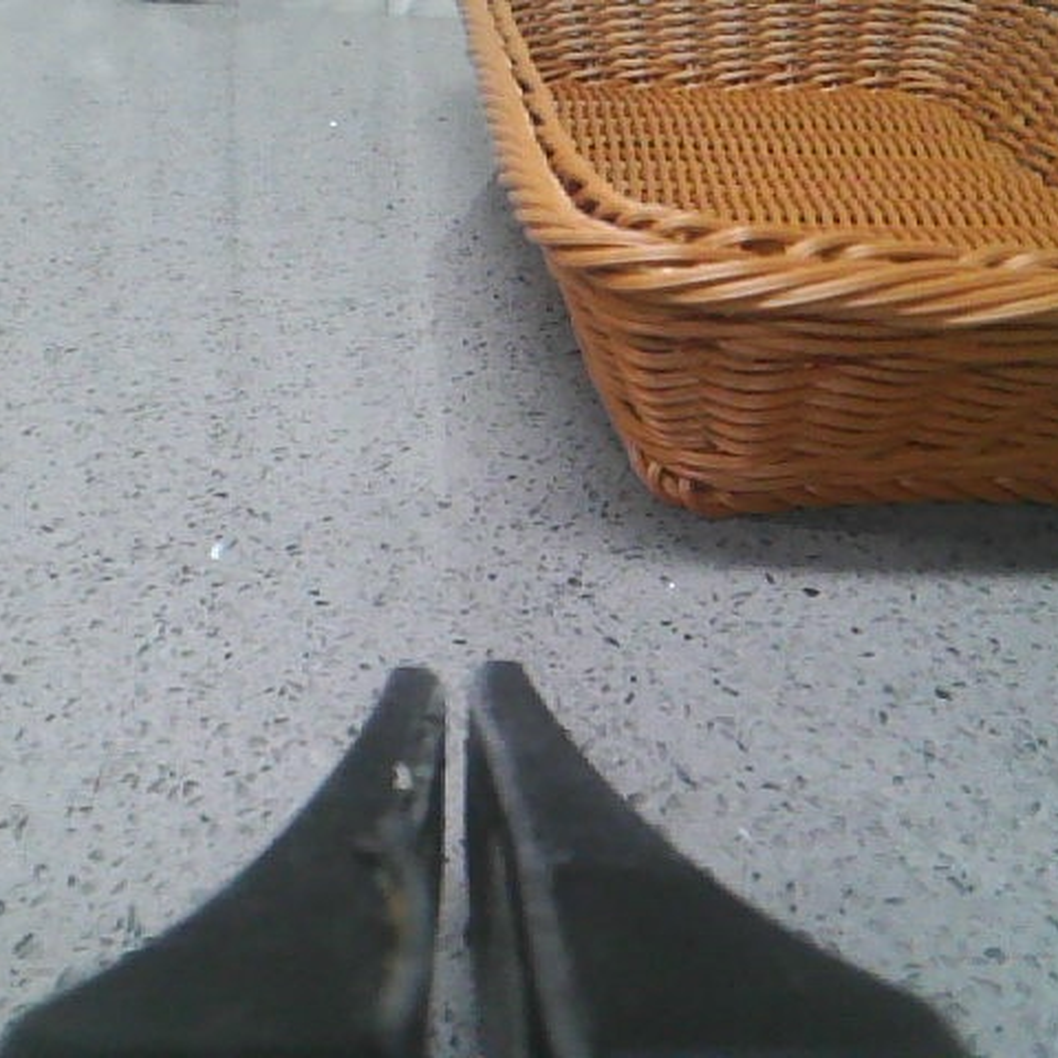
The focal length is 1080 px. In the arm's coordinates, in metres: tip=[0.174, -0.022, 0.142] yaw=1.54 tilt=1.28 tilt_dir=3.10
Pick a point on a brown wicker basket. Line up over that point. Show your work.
Brown wicker basket: pixel (964, 320)
Spot straight below the gripper: (424, 975)
Offset right in the picture ≈ 0.075 m
Offset up in the picture ≈ 0.072 m
Picture right, in the arm's axes = (cos(yaw), sin(yaw)) = (cos(1.54), sin(1.54)) = (0.031, 1.000)
Picture up, in the arm's axes = (-sin(yaw), cos(yaw)) = (-1.000, 0.031)
Move = offset right × picture right + offset up × picture up = 0.075 × (0.031, 1.000) + 0.072 × (-1.000, 0.031) = (-0.070, 0.077) m
Target = tip + move = (0.174, -0.022) + (-0.070, 0.077) = (0.104, 0.055) m
Length of the move = √((-0.070)² + 0.077²) = 0.104 m
Lined up before moving (within 0.02 m)? 0.104 ≥ 0.02, so no
